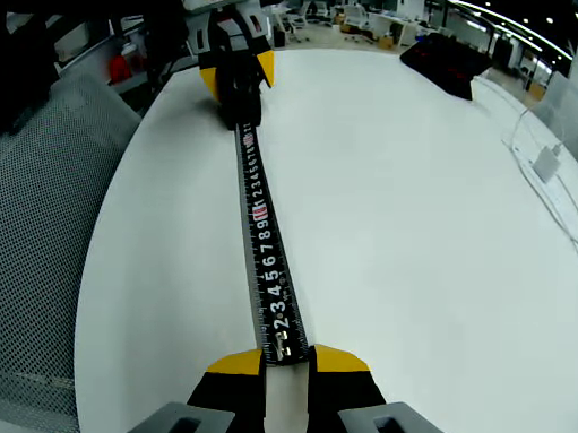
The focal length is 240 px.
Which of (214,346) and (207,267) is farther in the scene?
(207,267)

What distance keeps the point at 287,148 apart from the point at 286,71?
0.24 metres

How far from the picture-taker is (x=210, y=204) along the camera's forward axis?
0.608 feet

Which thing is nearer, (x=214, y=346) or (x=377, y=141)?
(x=214, y=346)

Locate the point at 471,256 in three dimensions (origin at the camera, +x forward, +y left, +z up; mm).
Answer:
(147, -143, -29)

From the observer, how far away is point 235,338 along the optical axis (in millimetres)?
124

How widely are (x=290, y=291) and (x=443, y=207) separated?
14.8 centimetres

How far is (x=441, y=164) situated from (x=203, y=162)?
240mm

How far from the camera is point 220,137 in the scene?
0.24m

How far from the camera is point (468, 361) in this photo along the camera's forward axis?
102 millimetres

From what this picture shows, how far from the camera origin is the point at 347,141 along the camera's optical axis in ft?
0.74

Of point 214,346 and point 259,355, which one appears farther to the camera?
point 214,346

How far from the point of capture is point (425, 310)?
0.418 feet

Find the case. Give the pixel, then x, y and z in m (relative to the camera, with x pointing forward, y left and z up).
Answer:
(234,78), at (0.237, 0.061, 0.159)

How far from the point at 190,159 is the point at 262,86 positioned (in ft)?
0.59

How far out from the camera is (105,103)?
0.891ft

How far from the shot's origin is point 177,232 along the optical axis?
0.559 feet

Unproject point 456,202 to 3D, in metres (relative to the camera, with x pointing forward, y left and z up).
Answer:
(0.178, -0.150, 0.014)
